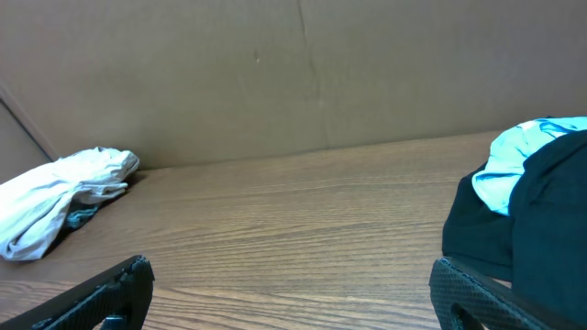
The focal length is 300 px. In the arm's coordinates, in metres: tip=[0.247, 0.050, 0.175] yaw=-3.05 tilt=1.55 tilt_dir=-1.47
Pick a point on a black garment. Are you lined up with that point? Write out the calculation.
Black garment: pixel (478, 228)
Going straight down, the gripper lands: below the picture
Offset right in the picture ≈ 0.166 m
Offset up in the picture ≈ 0.188 m
Picture right, in the arm's axes = (cos(yaw), sin(yaw)) = (cos(-3.05), sin(-3.05)) = (-0.996, -0.091)
Picture up, in the arm's axes = (-sin(yaw), cos(yaw)) = (0.091, -0.996)
Move = offset right · picture right + offset up · picture up = 0.166 · (-0.996, -0.091) + 0.188 · (0.091, -0.996) = (-0.148, -0.202) m
Goal = tip + move = (0.247, 0.050) + (-0.148, -0.202) = (0.099, -0.152) m
Distance to move = √((-0.148)² + (-0.202)²) = 0.250 m
Lined up (within 0.02 m)? 0.250 ≥ 0.02, so no
